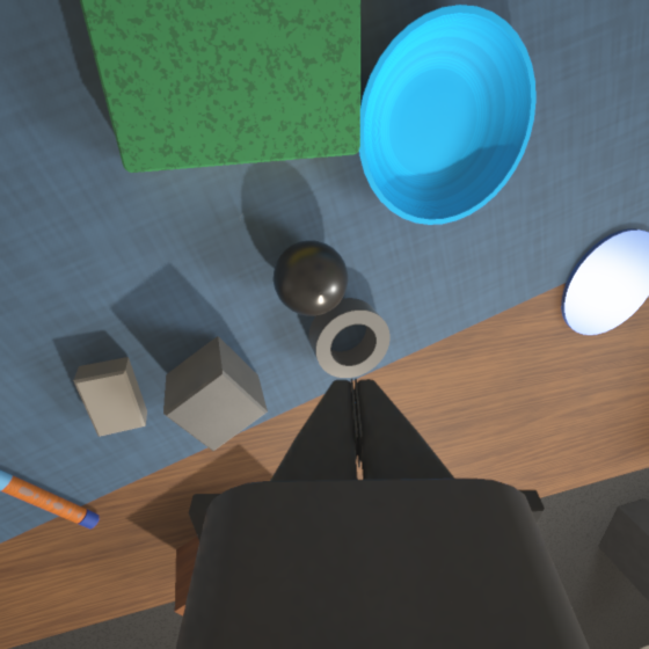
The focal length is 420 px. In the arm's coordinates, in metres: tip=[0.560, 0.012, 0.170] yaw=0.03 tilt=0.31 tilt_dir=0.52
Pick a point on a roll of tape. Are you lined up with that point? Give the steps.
Roll of tape: pixel (354, 356)
Going straight down, the gripper lands at: (299, 297)
Offset right in the image ≈ 0.044 m
Offset up in the image ≈ -0.065 m
Image right, in the arm's axes = (cos(yaw), sin(yaw)) = (cos(0.03), sin(0.03)) = (1.000, 0.030)
Image up, in the arm's axes = (-sin(yaw), cos(yaw)) = (-0.030, 1.000)
Move = offset right × image right + offset up × image up = 0.044 × (1.000, 0.030) + (-0.065) × (-0.030, 1.000) = (0.046, -0.064) m
Goal = tip + move = (0.560, 0.012) + (0.046, -0.064) = (0.606, -0.052) m
Length of the move = √(0.046² + (-0.064)²) = 0.079 m
Lined up (within 0.02 m)? 0.079 ≥ 0.02, so no
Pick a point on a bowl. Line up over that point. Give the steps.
Bowl: pixel (446, 115)
Going straight down, the gripper lands at: (299, 297)
Offset right in the image ≈ 0.098 m
Offset up in the image ≈ 0.083 m
Image right, in the arm's axes = (cos(yaw), sin(yaw)) = (cos(0.03), sin(0.03)) = (1.000, 0.030)
Image up, in the arm's axes = (-sin(yaw), cos(yaw)) = (-0.030, 1.000)
Move = offset right × image right + offset up × image up = 0.098 × (1.000, 0.030) + 0.083 × (-0.030, 1.000) = (0.096, 0.086) m
Goal = tip + move = (0.560, 0.012) + (0.096, 0.086) = (0.656, 0.098) m
Length of the move = √(0.096² + 0.086²) = 0.129 m
Lined up before the move (within 0.02 m)? 0.129 ≥ 0.02, so no
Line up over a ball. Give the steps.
Ball: pixel (311, 277)
Going straight down, the gripper lands at: (299, 297)
Offset right in the image ≈ 0.007 m
Offset up in the image ≈ 0.011 m
Image right, in the arm's axes = (cos(yaw), sin(yaw)) = (cos(0.03), sin(0.03)) = (1.000, 0.030)
Image up, in the arm's axes = (-sin(yaw), cos(yaw)) = (-0.030, 1.000)
Move = offset right × image right + offset up × image up = 0.007 × (1.000, 0.030) + 0.011 × (-0.030, 1.000) = (0.007, 0.011) m
Goal = tip + move = (0.560, 0.012) + (0.007, 0.011) = (0.567, 0.023) m
Length of the move = √(0.007² + 0.011²) = 0.013 m
Lined up before the move (within 0.02 m)? 0.013 < 0.02, so yes
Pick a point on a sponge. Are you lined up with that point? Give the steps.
Sponge: pixel (227, 79)
Going straight down, the gripper lands at: (299, 297)
Offset right in the image ≈ -0.024 m
Offset up in the image ≈ 0.101 m
Image right, in the arm's axes = (cos(yaw), sin(yaw)) = (cos(0.03), sin(0.03)) = (1.000, 0.030)
Image up, in the arm's axes = (-sin(yaw), cos(yaw)) = (-0.030, 1.000)
Move = offset right × image right + offset up × image up = -0.024 × (1.000, 0.030) + 0.101 × (-0.030, 1.000) = (-0.027, 0.100) m
Goal = tip + move = (0.560, 0.012) + (-0.027, 0.100) = (0.533, 0.112) m
Length of the move = √((-0.027)² + 0.100²) = 0.104 m
Lined up (within 0.02 m)? 0.104 ≥ 0.02, so no
